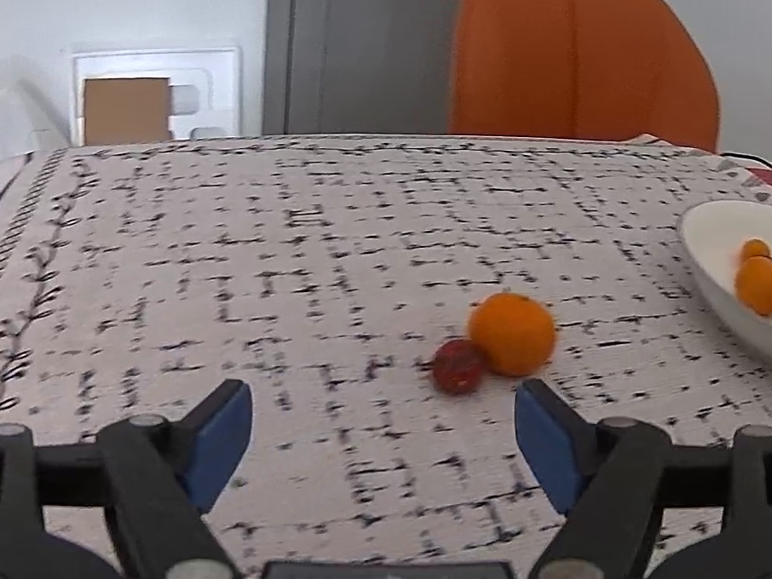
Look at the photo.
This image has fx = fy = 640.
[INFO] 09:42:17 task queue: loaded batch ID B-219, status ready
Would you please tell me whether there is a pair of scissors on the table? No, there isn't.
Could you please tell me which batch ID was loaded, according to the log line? The batch ID loaded was B-219.
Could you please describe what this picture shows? A gripper with two dark, blue-padded fingers is over a patterned white tablecloth with a small red round item and an orange fruit on it, and a white bowl is at the right edge.
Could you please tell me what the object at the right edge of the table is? A white bowl
